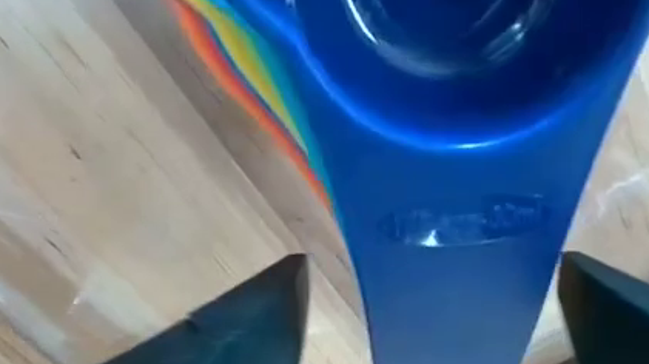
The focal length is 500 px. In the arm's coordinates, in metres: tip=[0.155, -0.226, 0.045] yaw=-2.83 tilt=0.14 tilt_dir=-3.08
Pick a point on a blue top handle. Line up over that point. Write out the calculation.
Blue top handle: pixel (435, 117)
Where the gripper would land: (440, 272)
Offset right in the picture ≈ -0.006 m
Offset up in the picture ≈ 0.039 m
Picture right, in the arm's axes = (cos(yaw), sin(yaw)) = (cos(-2.83), sin(-2.83)) = (-0.952, -0.307)
Picture up, in the arm's axes = (-sin(yaw), cos(yaw)) = (0.307, -0.952)
Move = offset right × picture right + offset up × picture up = -0.006 × (-0.952, -0.307) + 0.039 × (0.307, -0.952) = (0.018, -0.035) m
Goal = tip + move = (0.155, -0.226) + (0.018, -0.035) = (0.173, -0.261) m
Distance to move = √(0.018² + (-0.035)²) = 0.039 m
Lined up to begin with (within 0.02 m)? 0.039 ≥ 0.02, so no
